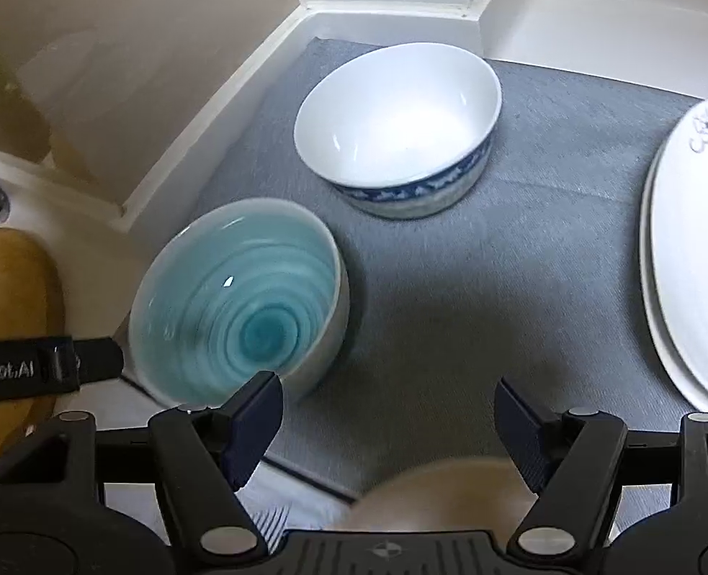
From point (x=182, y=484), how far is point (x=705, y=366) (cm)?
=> About 19.9 cm, straight-line.
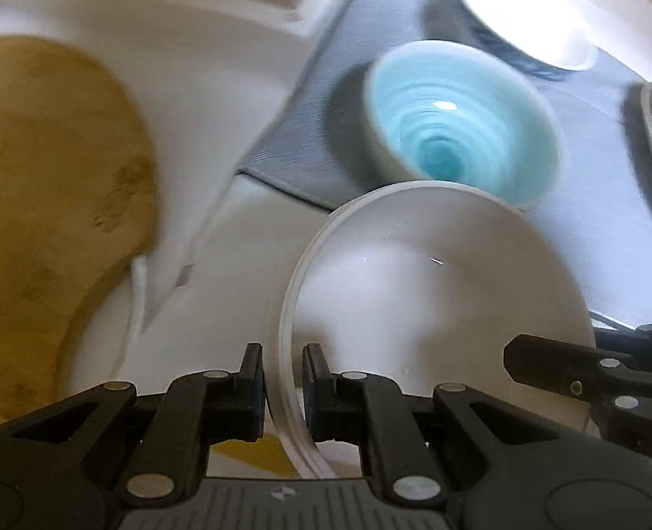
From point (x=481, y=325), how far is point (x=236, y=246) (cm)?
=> About 13.2 cm, straight-line.
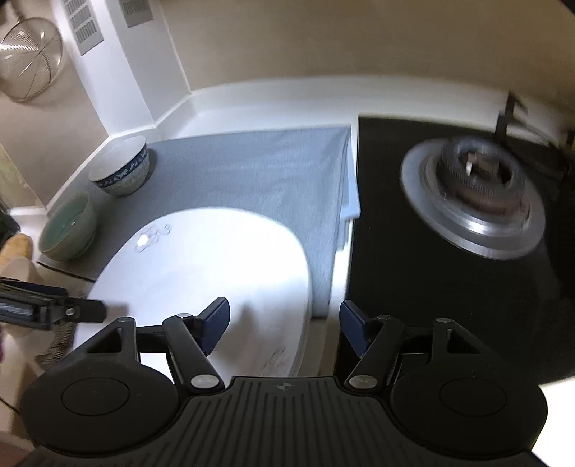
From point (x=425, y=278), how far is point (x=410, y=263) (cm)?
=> About 1.9 cm, straight-line.
